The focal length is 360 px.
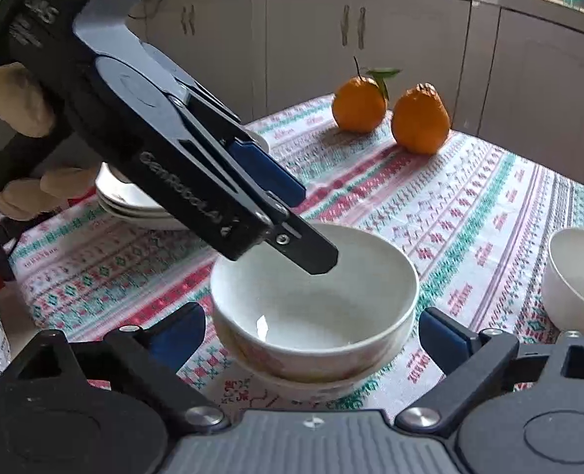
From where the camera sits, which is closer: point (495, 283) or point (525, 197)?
point (495, 283)

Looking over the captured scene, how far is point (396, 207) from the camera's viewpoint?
0.37 metres

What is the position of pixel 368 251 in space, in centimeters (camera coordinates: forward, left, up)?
(18.6, -3.9, -0.7)

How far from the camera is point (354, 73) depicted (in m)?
1.14

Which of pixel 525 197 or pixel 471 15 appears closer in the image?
pixel 525 197

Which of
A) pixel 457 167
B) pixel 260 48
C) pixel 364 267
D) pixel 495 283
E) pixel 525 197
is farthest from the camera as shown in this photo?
pixel 260 48

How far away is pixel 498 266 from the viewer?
0.977ft

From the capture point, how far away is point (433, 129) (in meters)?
0.43

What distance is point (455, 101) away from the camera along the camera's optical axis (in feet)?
3.23

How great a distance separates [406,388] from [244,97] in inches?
58.64

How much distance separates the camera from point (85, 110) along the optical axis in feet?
0.32

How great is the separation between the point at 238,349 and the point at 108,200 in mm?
227

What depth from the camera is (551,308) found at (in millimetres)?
230

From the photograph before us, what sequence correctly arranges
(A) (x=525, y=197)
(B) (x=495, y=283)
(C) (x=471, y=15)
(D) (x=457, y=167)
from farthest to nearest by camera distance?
(C) (x=471, y=15)
(D) (x=457, y=167)
(A) (x=525, y=197)
(B) (x=495, y=283)

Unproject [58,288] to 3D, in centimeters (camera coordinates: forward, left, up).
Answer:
(26.7, 20.0, -4.5)

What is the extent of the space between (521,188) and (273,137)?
34.6 cm

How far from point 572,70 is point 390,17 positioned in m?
0.57

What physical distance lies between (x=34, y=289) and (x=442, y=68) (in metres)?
1.11

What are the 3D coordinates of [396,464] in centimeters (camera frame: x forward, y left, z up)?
(4.4, -1.5, -3.3)

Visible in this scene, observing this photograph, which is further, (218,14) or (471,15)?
(218,14)

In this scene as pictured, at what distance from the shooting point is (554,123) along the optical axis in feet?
2.68

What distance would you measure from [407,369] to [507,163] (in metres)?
0.40

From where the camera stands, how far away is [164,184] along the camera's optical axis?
112mm
